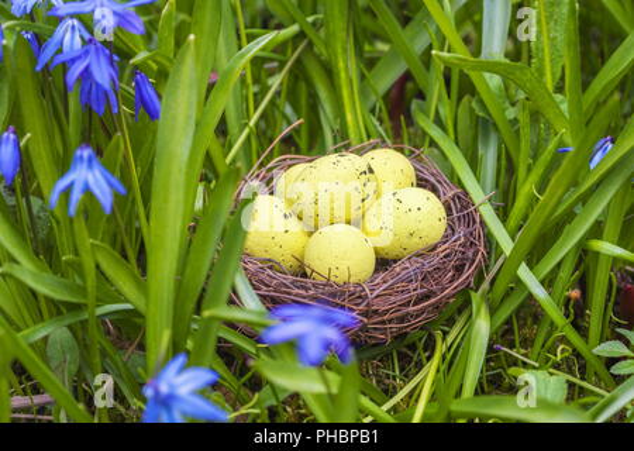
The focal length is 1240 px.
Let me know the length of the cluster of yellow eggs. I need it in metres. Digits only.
0.069
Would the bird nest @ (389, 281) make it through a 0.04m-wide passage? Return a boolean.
false
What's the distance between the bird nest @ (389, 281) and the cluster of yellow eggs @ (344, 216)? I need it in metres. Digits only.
0.035
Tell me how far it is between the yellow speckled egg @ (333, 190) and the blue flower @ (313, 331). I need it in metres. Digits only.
0.141
